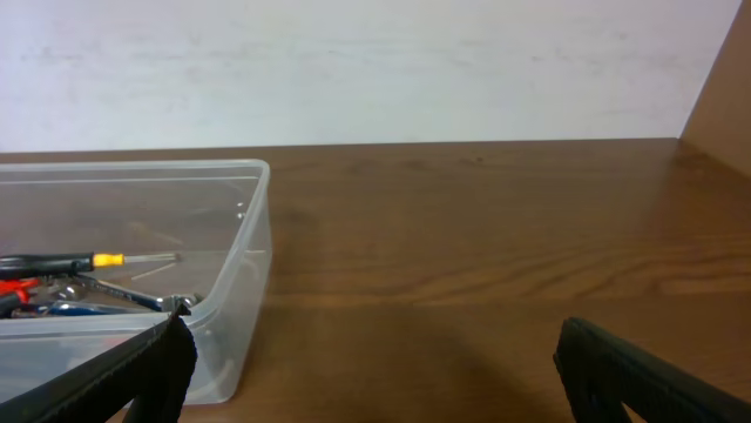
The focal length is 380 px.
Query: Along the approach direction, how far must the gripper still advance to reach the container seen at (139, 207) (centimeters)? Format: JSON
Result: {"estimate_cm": 24.6}
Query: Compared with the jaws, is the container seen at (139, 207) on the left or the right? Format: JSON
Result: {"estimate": "left"}
